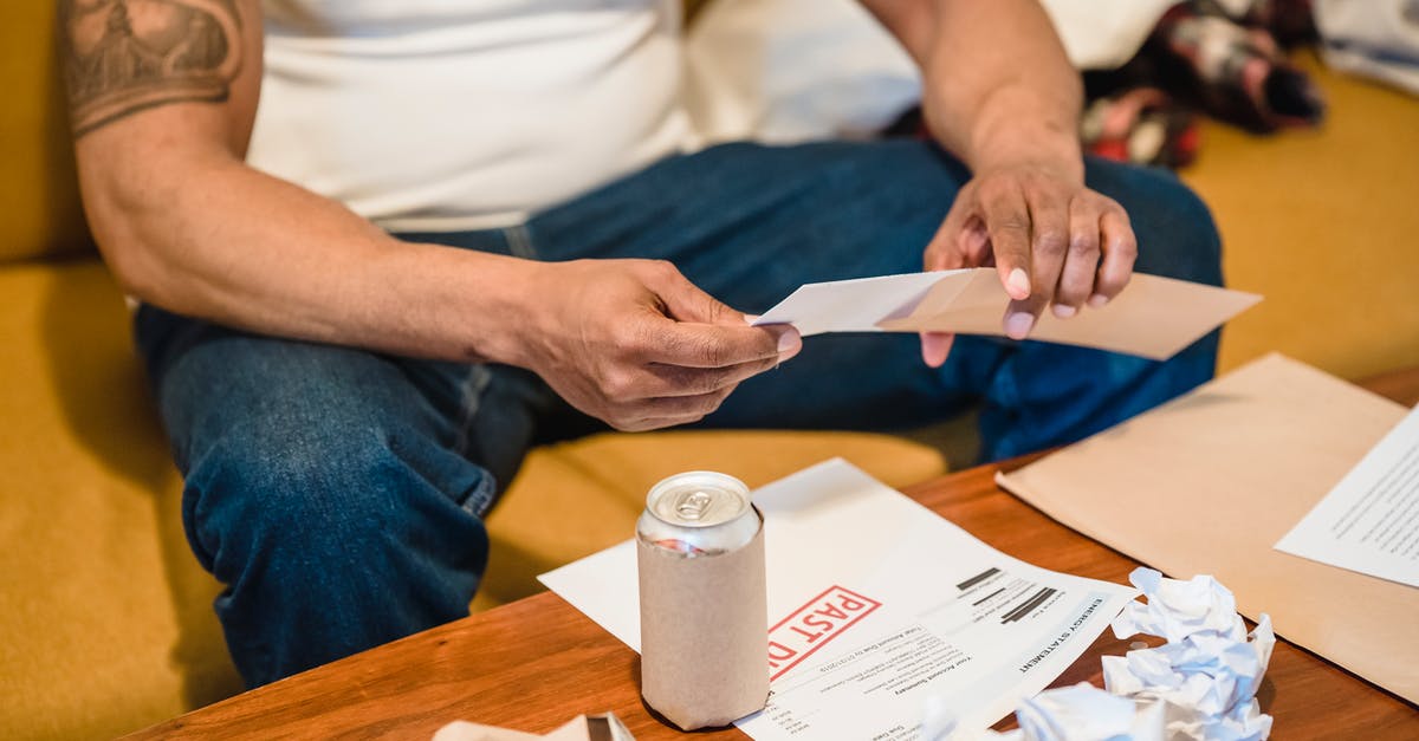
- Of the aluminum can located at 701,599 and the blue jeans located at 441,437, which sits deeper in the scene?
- The blue jeans.
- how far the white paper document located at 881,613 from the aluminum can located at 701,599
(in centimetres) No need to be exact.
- 15 centimetres.
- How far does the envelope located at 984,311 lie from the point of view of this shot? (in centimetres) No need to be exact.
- 102 centimetres.
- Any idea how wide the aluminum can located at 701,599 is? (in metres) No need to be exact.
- 0.05 metres.
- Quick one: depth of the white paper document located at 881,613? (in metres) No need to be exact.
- 0.93 metres.
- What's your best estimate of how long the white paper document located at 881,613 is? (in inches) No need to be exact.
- 11 inches.
